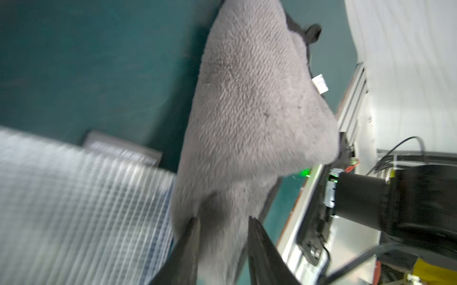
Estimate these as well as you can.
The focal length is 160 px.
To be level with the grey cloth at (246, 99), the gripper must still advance 1.0 inches.
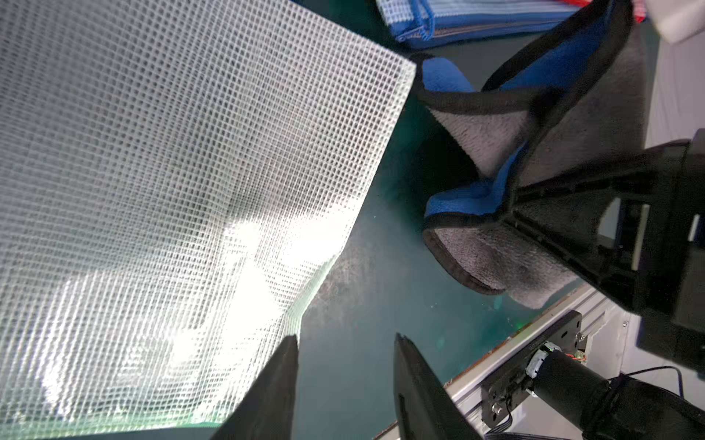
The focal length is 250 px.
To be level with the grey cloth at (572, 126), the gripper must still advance 1.6 inches.
